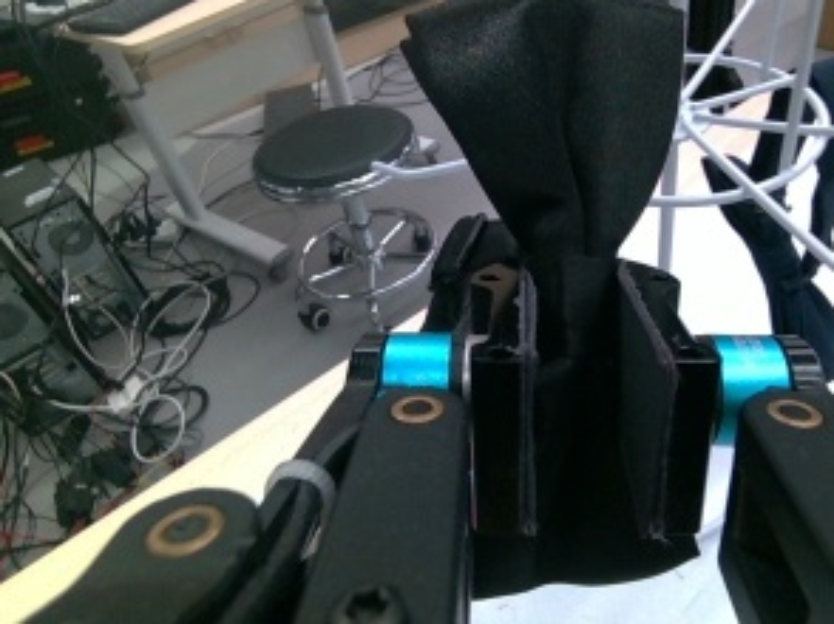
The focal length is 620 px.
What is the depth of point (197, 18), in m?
1.148
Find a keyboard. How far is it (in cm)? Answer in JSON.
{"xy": [148, 4], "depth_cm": 119.8}
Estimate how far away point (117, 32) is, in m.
1.139
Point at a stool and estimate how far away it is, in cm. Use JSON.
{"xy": [313, 163], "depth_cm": 112.6}
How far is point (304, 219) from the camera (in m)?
1.758
